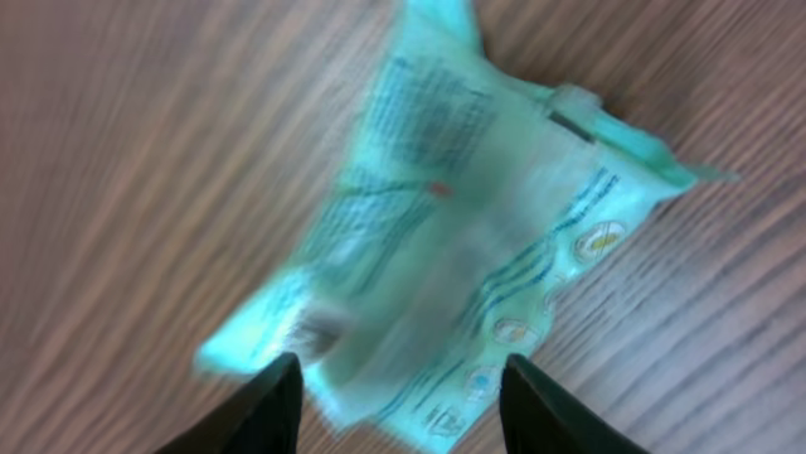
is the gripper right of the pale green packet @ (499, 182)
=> No
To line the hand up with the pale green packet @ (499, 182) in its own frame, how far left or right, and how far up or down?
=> Right 27 mm, then up 35 mm
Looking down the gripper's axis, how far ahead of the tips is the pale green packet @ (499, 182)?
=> 36 mm
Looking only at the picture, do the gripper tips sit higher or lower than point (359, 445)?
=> Higher
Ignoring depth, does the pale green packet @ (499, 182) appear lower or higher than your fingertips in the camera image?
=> Higher
